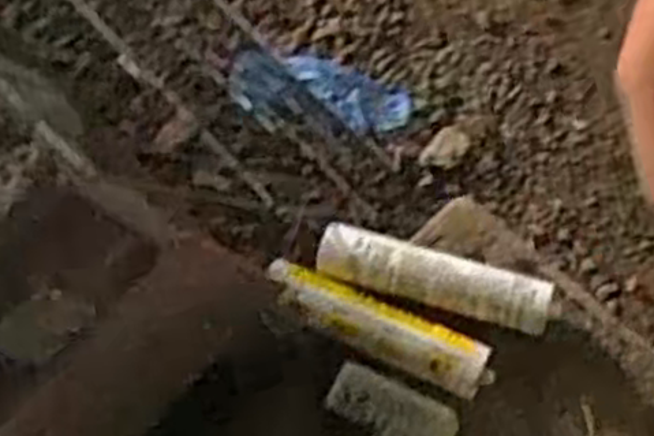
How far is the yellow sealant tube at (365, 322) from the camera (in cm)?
95.2
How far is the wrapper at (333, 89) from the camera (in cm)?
146.4
